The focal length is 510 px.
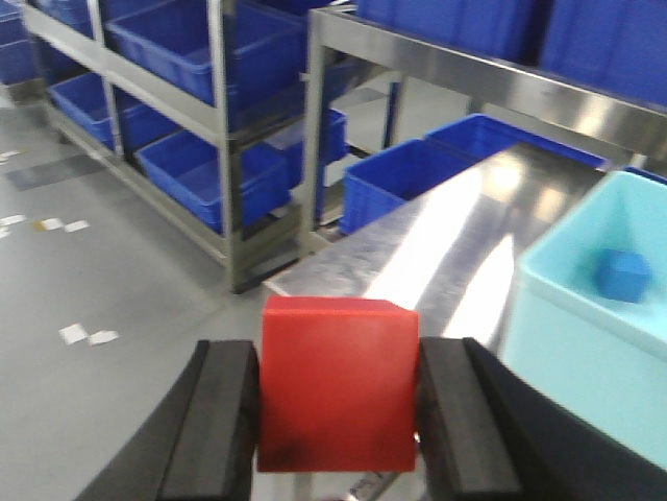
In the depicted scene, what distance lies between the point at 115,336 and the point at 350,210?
742 mm

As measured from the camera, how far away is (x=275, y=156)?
1.604 meters

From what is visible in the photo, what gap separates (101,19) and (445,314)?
5.057 feet

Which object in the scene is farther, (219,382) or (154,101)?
(154,101)

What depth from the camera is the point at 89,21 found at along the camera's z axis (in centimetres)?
172.0

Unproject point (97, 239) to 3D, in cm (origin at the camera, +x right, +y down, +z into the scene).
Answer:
(-79.3, 2.2, 174.1)

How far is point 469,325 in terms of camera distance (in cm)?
45.6

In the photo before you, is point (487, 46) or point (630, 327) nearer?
point (630, 327)

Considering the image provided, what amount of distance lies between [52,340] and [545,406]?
1.527m

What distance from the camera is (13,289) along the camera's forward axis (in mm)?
1513

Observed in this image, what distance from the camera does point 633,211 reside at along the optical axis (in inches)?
20.12

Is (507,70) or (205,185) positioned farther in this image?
(205,185)

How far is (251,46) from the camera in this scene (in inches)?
51.20

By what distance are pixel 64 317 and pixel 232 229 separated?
0.529 metres

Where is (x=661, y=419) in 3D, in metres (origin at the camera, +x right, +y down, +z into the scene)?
(0.212, 0.120, 0.334)

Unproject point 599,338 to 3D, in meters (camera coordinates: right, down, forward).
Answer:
(0.174, 0.069, 0.339)

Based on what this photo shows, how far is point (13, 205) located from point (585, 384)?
2005mm

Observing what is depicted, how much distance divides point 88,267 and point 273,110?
79.5 centimetres

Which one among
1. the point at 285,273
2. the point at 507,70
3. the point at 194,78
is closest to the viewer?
the point at 285,273

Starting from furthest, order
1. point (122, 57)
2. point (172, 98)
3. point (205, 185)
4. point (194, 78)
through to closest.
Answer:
point (205, 185) → point (122, 57) → point (172, 98) → point (194, 78)

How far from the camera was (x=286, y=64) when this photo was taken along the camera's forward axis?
1.422 meters

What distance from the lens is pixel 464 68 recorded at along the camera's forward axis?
82.0 cm

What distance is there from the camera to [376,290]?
19.09 inches
